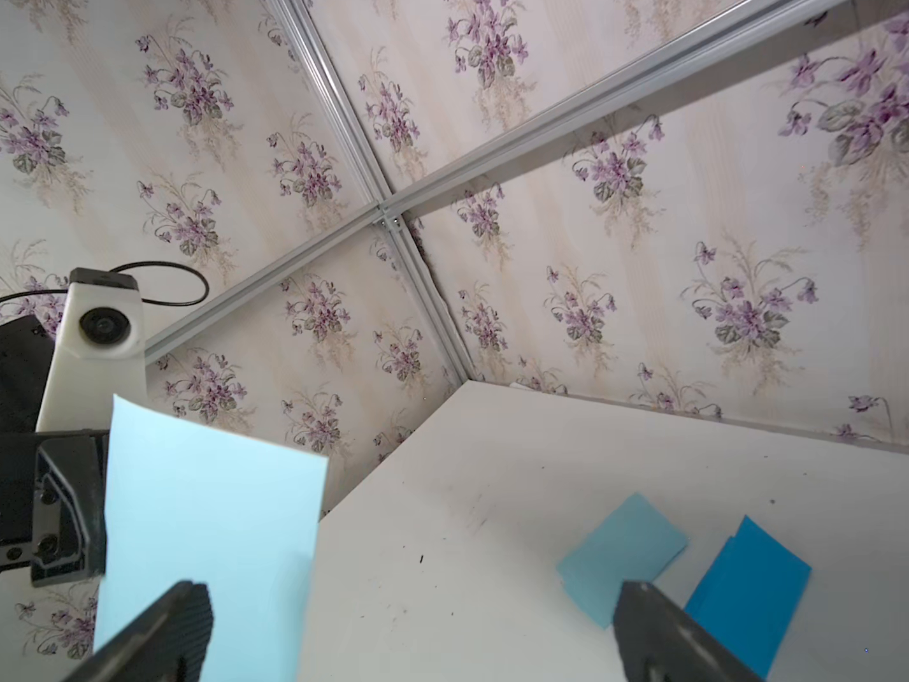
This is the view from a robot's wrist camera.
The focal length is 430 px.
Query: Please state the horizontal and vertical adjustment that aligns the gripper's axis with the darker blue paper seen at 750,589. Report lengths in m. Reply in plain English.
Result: You'd move 0.276 meters right and 0.220 meters down.
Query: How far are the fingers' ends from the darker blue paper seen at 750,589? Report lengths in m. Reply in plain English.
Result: My estimate: 0.392 meters.
